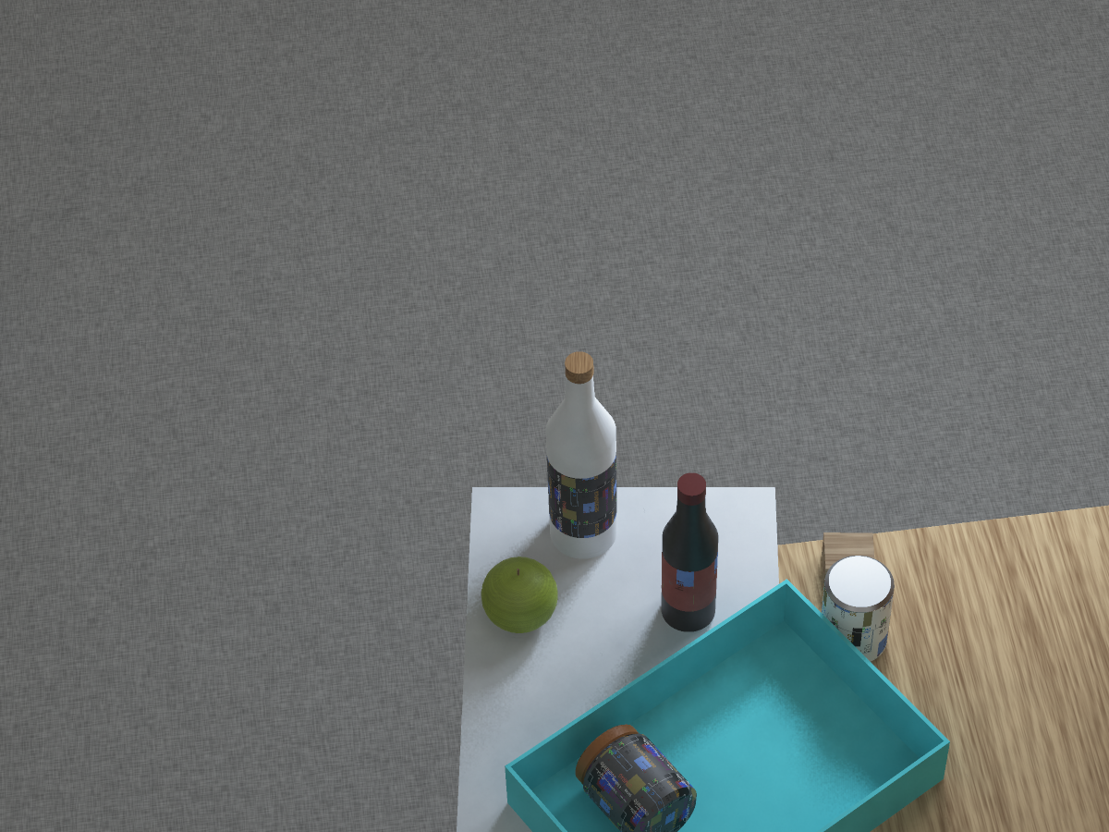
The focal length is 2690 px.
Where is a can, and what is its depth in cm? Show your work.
Location: (859, 602)
Endpoints: (851, 643), (863, 556)
Size in the image = sqrt((863 - 851)**2 + (643 - 556)**2) = 88 px
Physical size ~ 9.4 cm
Distance from the camera = focal length * physical size / size in the image = 2690 * 9.4 / 88 = 287.3 cm
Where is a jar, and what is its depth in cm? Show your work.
Location: (635, 783)
Endpoints: (605, 813), (665, 758)
Size in the image = sqrt((665 - 605)**2 + (813 - 758)**2) = 81 px
Physical size ~ 8.4 cm
Distance from the camera = focal length * physical size / size in the image = 2690 * 8.4 / 81 = 279.0 cm
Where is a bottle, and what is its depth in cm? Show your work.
Location: (689, 559)
Endpoints: (662, 552), (717, 552)
Size in the image = 717 - 662 = 55 px
Physical size ~ 5.9 cm
Distance from the camera = focal length * physical size / size in the image = 2690 * 5.9 / 55 = 288.6 cm
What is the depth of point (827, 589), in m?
2.864
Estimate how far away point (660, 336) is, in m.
4.361
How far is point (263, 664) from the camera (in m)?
3.987
